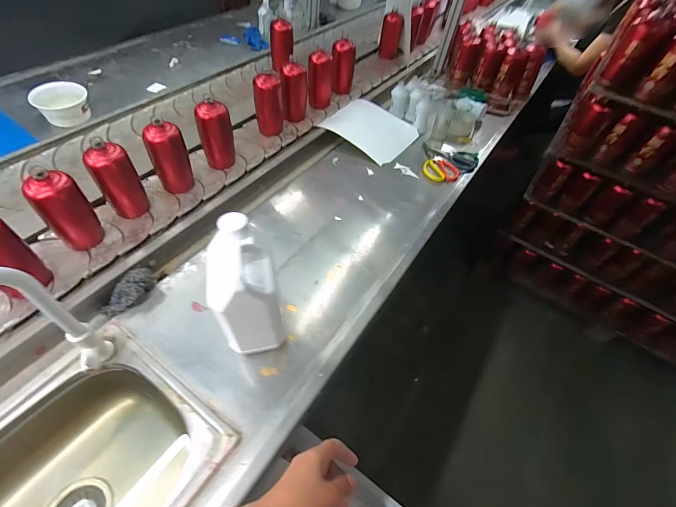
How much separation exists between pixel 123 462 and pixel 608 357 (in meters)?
1.687

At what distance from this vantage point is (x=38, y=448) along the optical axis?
0.570 m

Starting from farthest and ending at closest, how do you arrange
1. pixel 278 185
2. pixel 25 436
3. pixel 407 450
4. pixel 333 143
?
1. pixel 407 450
2. pixel 333 143
3. pixel 278 185
4. pixel 25 436

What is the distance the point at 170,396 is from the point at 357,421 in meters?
0.942

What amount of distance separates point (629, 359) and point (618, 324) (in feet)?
0.472

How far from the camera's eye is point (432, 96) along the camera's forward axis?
4.515ft

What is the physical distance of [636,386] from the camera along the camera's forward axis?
1329mm

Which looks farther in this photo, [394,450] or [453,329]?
[453,329]

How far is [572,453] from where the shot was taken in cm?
133.0

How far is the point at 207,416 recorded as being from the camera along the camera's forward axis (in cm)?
56.4

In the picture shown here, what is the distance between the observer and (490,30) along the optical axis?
1.483 meters

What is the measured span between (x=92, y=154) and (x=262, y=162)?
0.402 meters

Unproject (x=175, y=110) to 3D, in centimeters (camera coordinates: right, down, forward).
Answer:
(-52.8, -46.5, 109.2)

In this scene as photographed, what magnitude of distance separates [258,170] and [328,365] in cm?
57.5

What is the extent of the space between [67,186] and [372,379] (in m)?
1.213

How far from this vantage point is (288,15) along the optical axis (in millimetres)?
1581

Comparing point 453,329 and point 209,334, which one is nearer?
point 209,334

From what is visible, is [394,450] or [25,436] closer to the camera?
[25,436]

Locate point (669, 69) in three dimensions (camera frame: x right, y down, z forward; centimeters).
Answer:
(90.7, -50.4, 91.8)

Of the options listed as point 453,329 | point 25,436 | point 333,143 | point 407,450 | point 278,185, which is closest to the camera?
point 25,436

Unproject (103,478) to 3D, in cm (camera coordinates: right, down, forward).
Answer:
(-41.2, 39.5, 58.8)

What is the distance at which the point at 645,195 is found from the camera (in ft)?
3.587

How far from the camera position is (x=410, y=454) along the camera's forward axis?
1249 mm
